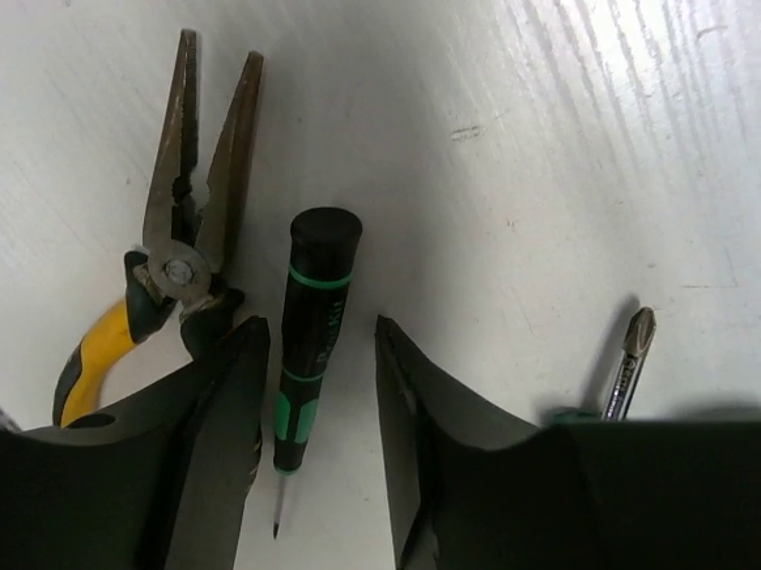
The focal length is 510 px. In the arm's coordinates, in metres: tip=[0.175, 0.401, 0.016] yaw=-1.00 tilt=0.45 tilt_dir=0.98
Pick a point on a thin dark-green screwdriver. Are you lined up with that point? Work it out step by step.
Thin dark-green screwdriver: pixel (309, 331)
Spot straight below the gripper: (321, 330)
Gap right in the picture: about 0.000 m
Gap up in the picture: about 0.009 m
Picture right, in the arm's axes = (cos(yaw), sin(yaw)) = (cos(-1.00), sin(-1.00)) = (0.540, -0.841)
Picture up, in the arm's axes = (-sin(yaw), cos(yaw)) = (0.841, 0.540)
Move = gap right * picture right + gap up * picture up = 0.000 * (0.540, -0.841) + 0.009 * (0.841, 0.540) = (0.008, 0.005) m
Goal = tip + move = (0.175, 0.401) + (0.008, 0.005) = (0.183, 0.406) m
Length of the move = sqrt(0.008^2 + 0.005^2) = 0.009 m
Lined up (within 0.02 m)? 0.009 < 0.02, so yes
